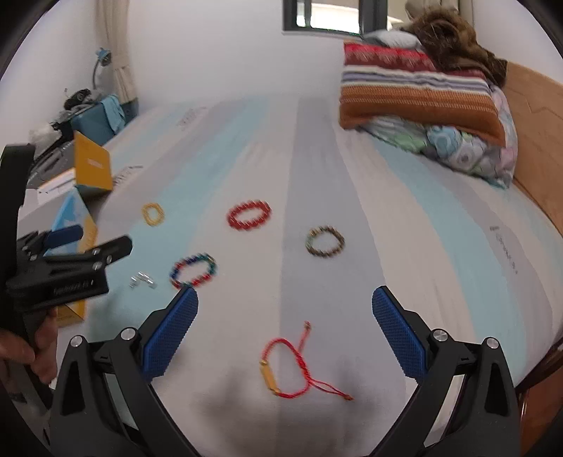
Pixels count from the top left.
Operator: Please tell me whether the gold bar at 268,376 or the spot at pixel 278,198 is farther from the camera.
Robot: the spot at pixel 278,198
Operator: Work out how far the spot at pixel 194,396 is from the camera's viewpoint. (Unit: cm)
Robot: 16.8 centimetres
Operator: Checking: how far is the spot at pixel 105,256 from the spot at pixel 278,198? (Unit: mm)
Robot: 334 millimetres
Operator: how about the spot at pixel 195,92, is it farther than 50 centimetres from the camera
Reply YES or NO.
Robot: YES
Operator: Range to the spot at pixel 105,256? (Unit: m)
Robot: 0.119 metres
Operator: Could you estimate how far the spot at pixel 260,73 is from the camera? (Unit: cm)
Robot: 94.4 centimetres
